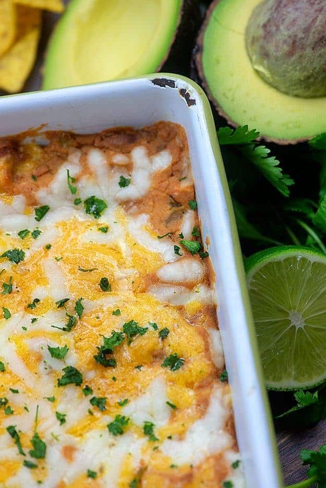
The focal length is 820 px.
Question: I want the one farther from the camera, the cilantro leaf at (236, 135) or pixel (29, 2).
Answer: pixel (29, 2)

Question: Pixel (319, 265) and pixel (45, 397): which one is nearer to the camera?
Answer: pixel (45, 397)

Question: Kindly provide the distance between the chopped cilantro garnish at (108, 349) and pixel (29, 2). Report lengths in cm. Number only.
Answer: 18.7

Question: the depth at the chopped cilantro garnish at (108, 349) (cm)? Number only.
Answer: 28.2

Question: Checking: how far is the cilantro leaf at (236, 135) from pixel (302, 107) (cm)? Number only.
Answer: 3.0

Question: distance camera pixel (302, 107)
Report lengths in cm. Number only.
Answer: 32.3

